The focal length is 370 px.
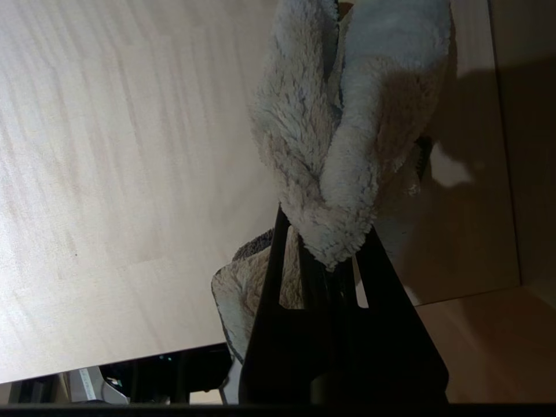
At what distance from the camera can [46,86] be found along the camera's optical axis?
249 millimetres

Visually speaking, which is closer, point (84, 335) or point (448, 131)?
point (448, 131)

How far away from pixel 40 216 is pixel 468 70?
29.6 centimetres

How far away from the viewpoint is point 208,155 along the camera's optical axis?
24.7 centimetres

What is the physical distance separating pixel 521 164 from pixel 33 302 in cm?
33.9

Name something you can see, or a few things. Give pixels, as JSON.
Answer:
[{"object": "fluffy grey-white cloth", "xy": [336, 134]}]

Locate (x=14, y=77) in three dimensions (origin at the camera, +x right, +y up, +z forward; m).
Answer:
(-0.172, 0.085, 0.250)

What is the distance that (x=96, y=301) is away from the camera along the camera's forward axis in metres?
0.28

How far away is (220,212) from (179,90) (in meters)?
0.08

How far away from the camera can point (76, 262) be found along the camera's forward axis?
0.27 metres

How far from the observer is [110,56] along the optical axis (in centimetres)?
24.1

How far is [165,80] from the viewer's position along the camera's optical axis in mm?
240

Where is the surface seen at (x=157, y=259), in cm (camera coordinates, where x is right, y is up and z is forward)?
(-8.4, -3.6, 26.5)

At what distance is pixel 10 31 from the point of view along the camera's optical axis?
24.4cm

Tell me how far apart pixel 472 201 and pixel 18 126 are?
303 mm

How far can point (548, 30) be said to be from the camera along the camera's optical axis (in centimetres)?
15.5
